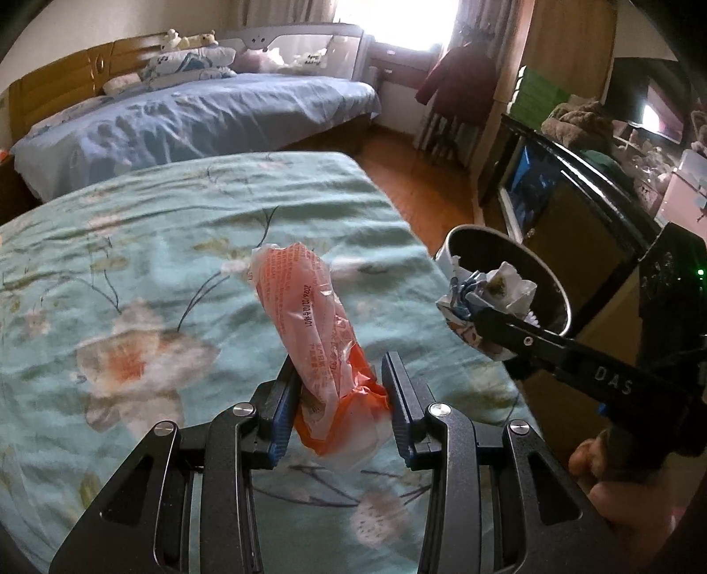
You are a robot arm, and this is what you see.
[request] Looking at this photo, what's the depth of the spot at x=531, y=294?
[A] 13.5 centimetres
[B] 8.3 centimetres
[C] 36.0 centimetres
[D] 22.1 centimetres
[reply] [A] 13.5 centimetres
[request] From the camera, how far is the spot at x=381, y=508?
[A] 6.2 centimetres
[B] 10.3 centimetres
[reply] [B] 10.3 centimetres
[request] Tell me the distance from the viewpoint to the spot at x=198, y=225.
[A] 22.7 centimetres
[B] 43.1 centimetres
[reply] [A] 22.7 centimetres
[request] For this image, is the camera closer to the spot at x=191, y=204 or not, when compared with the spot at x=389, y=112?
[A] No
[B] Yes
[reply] [B] Yes
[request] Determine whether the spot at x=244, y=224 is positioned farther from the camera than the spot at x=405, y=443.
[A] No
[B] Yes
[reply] [B] Yes
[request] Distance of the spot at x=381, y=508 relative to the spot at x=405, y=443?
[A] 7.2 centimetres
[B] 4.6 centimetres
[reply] [A] 7.2 centimetres
